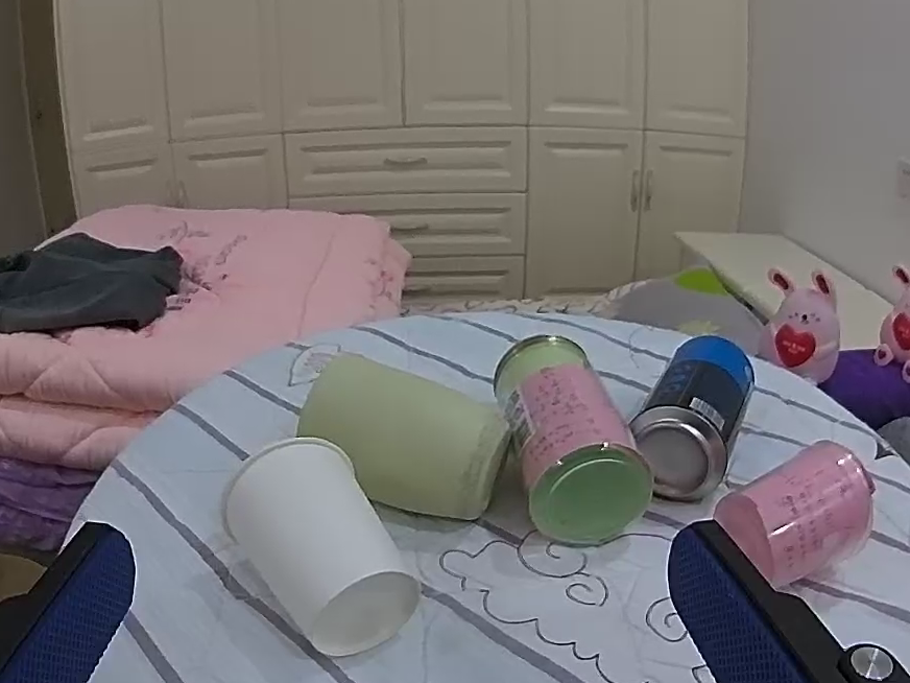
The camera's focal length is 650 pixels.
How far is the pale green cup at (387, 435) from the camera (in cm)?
34.9
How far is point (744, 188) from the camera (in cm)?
198.9
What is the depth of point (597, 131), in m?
1.969
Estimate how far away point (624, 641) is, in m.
0.259
